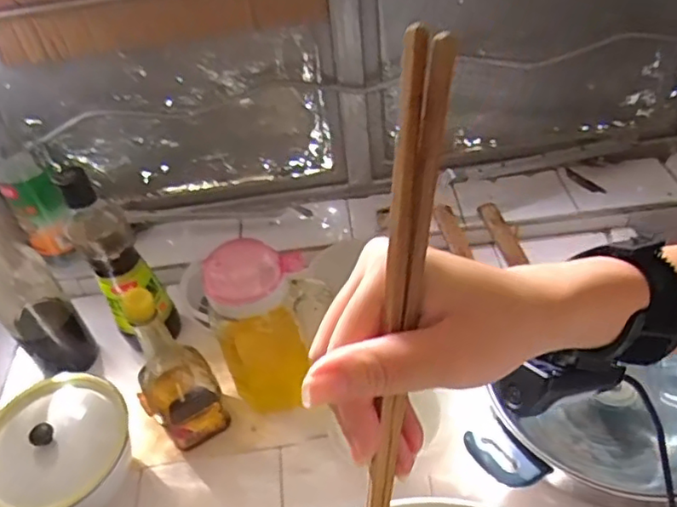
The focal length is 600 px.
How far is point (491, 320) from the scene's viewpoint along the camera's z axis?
0.709 feet

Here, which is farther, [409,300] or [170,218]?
[170,218]

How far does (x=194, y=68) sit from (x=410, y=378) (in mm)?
658

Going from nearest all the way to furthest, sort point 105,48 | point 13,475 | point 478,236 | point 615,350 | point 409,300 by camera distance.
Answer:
point 409,300 → point 615,350 → point 13,475 → point 105,48 → point 478,236

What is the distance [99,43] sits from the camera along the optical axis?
723mm

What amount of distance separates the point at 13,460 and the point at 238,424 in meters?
0.223

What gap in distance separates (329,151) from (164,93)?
232mm

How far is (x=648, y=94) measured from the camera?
852 mm

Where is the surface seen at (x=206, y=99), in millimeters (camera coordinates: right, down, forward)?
(-171, -198, 793)

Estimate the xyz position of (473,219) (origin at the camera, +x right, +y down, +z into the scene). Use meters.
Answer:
(0.181, -0.046, 0.811)

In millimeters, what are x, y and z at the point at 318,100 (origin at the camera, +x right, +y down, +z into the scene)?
(-26, -198, 797)

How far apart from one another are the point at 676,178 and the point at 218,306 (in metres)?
0.678

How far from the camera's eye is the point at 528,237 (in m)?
0.828

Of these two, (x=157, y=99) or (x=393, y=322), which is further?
(x=157, y=99)

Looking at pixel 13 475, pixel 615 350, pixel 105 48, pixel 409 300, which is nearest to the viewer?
pixel 409 300

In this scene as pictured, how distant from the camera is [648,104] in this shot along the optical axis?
2.826ft

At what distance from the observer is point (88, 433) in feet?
1.905

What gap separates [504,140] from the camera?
88.4 centimetres

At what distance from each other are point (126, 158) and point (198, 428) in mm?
403

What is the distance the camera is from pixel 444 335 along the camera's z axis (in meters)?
0.206

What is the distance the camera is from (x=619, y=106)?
0.861 m

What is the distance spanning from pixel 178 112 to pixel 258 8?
0.174 metres

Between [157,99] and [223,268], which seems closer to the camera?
[223,268]
